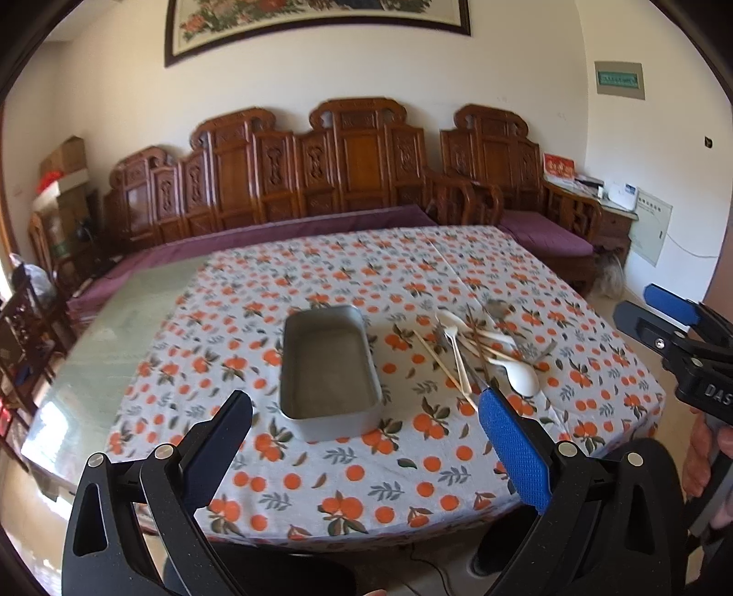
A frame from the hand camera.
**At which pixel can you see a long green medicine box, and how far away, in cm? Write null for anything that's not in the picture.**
null

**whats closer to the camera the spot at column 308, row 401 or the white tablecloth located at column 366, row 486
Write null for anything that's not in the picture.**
white tablecloth located at column 366, row 486

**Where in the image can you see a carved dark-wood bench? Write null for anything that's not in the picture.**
column 347, row 160

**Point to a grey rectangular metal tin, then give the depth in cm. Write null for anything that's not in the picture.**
column 328, row 372, 41.3 centimetres

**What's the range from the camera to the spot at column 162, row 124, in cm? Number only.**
106.8

